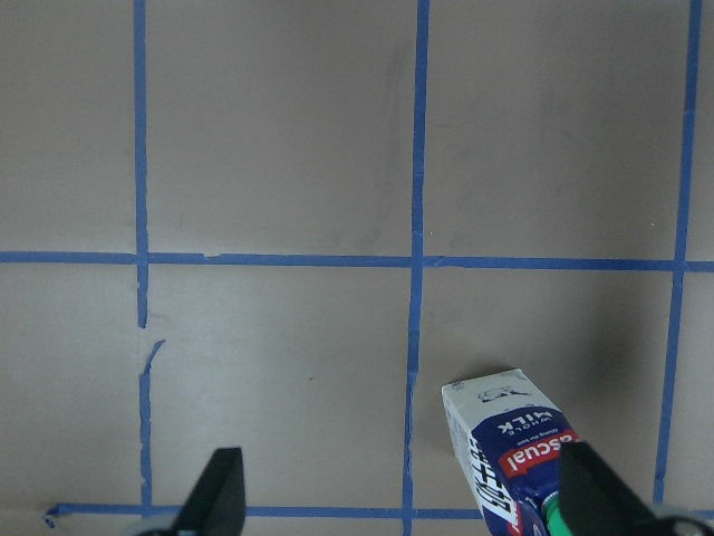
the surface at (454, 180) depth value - 46 cm
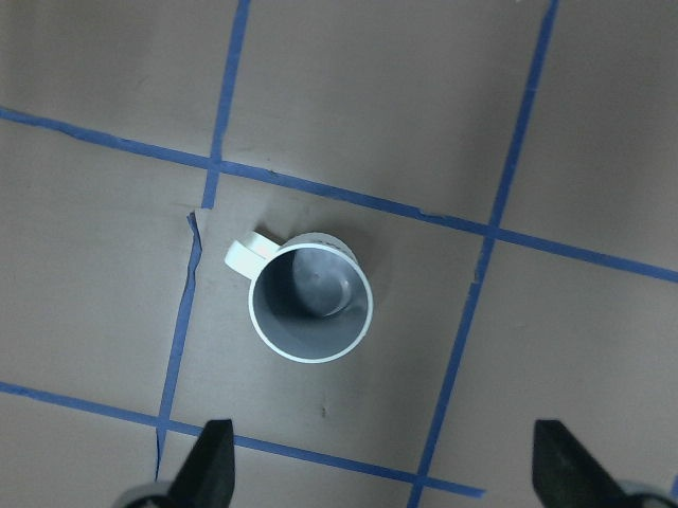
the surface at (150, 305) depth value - 39 cm
